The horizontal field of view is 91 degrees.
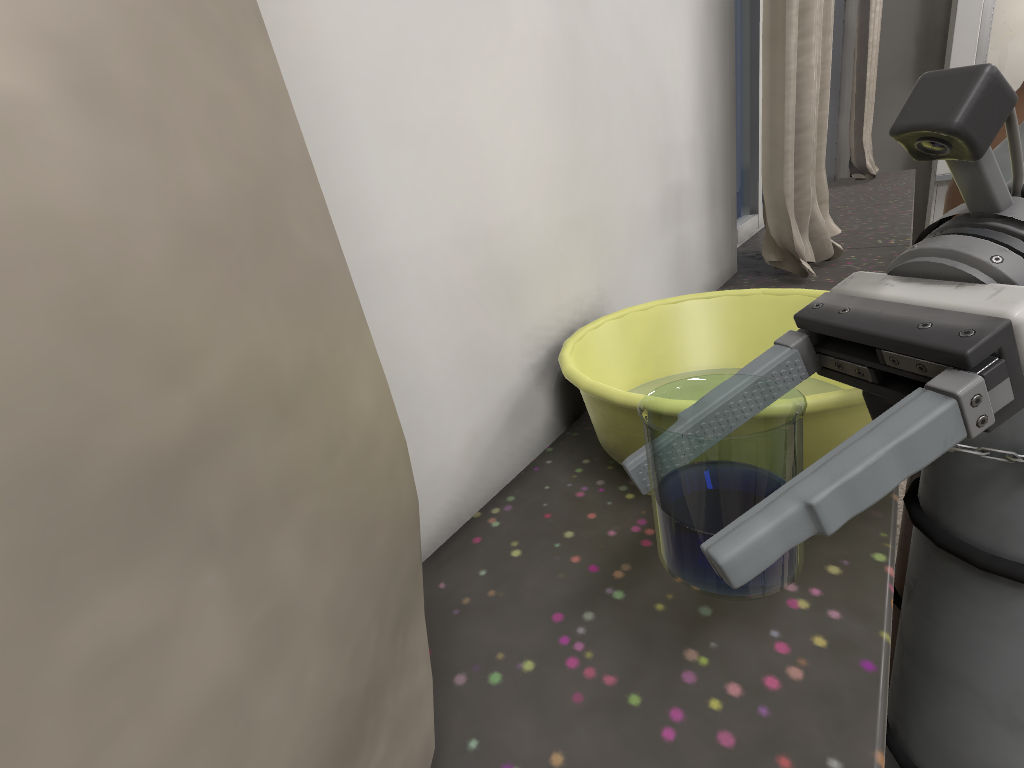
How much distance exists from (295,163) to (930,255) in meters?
0.253

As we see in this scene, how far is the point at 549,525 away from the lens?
0.477 m

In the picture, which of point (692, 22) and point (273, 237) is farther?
point (692, 22)

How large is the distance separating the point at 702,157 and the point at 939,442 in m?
0.945

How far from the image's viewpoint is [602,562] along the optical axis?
421 millimetres

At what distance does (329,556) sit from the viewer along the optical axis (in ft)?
0.574

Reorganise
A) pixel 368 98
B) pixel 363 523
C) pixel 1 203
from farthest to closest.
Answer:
pixel 368 98 → pixel 363 523 → pixel 1 203

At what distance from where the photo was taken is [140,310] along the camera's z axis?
11.7cm

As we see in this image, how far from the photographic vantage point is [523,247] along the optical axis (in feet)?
1.773

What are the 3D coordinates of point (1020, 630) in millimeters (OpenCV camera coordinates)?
(623, 302, 620)

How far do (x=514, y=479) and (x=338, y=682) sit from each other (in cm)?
39.2

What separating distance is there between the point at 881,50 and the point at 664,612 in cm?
402.2

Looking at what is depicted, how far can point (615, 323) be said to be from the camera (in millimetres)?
658

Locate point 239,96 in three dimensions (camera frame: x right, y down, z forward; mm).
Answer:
(-85, -90, 159)

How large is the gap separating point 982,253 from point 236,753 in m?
0.297

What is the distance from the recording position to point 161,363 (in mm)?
121

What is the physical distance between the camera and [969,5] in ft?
7.342

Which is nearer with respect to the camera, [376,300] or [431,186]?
[376,300]

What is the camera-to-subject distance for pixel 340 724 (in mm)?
174

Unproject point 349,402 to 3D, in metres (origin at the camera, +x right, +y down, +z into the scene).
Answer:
(-0.064, 0.007, 0.199)

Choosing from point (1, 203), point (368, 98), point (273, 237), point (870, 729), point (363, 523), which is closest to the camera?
point (1, 203)

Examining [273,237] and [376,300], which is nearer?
[273,237]

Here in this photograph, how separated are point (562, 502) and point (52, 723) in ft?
1.431
